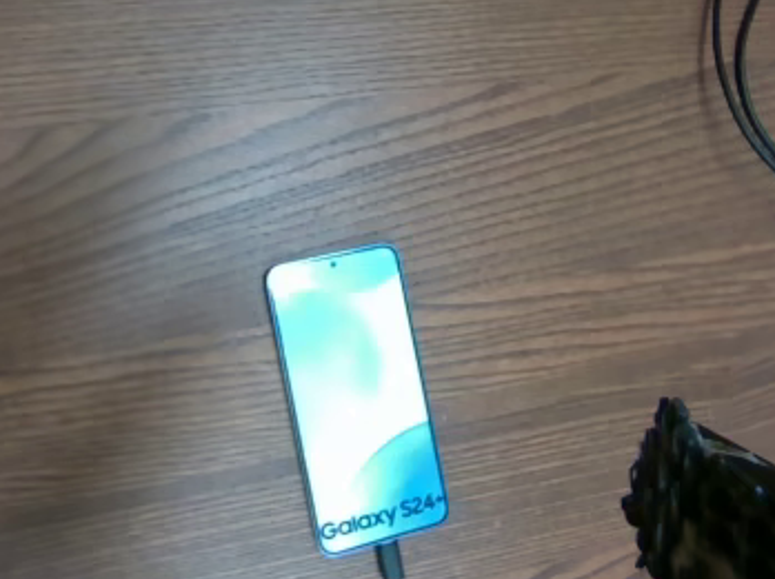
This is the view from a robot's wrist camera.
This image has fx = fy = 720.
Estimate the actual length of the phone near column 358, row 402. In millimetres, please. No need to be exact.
158 mm.
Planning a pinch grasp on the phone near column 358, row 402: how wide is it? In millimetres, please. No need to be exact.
74 mm.
